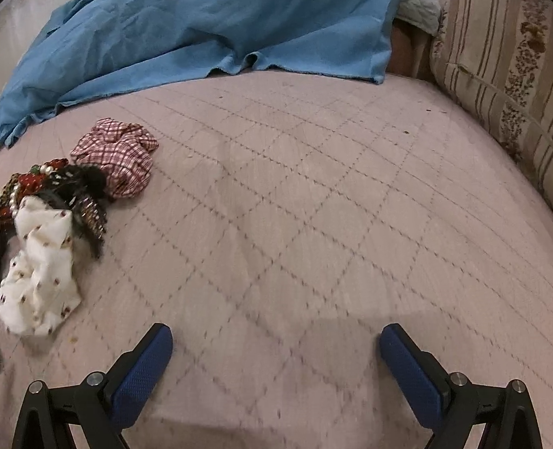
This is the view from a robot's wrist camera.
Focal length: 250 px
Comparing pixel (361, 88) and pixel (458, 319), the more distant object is pixel (361, 88).
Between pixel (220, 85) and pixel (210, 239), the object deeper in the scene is pixel (220, 85).
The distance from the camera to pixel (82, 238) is 5.5 in.
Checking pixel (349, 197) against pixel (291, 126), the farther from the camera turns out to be pixel (291, 126).
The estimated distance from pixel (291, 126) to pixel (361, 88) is 6.9 in.
